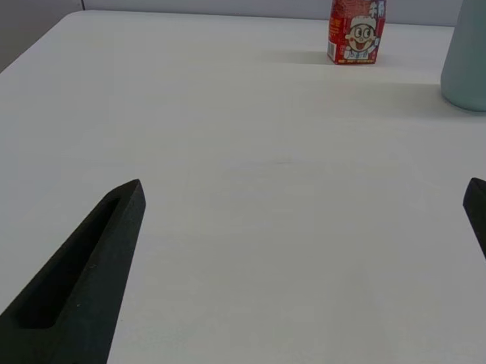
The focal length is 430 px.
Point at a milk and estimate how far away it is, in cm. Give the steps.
Pixel: (357, 17)
Opposite edges: (331, 12), (385, 19)
Size in the image = sqrt((385 - 331)**2 + (19 - 12)**2) = 54 px
Physical size ~ 5.8 cm
Depth = focal length * physical size / size in the image = 430 * 5.8 / 54 = 46.2 cm
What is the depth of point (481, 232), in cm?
11.3
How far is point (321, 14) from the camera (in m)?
0.58
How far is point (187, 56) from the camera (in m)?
0.47
